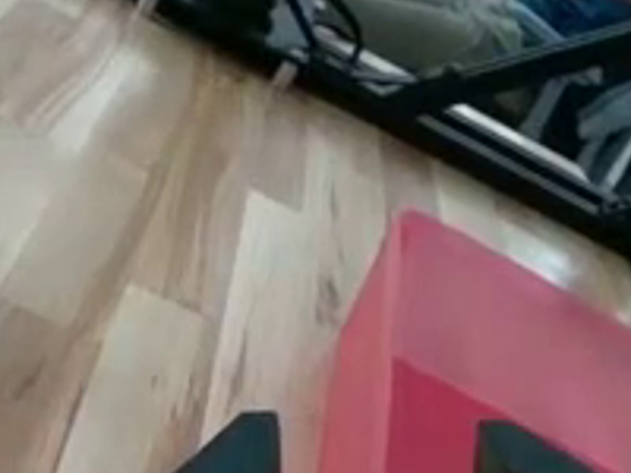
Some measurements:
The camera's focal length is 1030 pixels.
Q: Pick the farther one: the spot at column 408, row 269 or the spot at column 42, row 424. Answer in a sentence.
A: Between the spot at column 408, row 269 and the spot at column 42, row 424, the more distant from the lens is the spot at column 408, row 269.
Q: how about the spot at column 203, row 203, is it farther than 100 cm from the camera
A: no
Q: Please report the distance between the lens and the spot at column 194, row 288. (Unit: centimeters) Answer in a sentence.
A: The depth of the spot at column 194, row 288 is 45.5 cm.
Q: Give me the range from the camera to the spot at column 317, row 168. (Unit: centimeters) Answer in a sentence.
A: The range from the camera to the spot at column 317, row 168 is 64.8 cm.
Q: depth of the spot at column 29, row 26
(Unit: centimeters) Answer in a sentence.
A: Seen from the camera, the spot at column 29, row 26 lies at a depth of 60.5 cm.
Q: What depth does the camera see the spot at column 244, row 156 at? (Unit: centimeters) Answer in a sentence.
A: Seen from the camera, the spot at column 244, row 156 lies at a depth of 60.9 cm.
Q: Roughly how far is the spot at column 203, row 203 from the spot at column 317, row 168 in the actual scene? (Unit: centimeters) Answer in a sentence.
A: The Euclidean distance from the spot at column 203, row 203 to the spot at column 317, row 168 measures 13.3 cm.
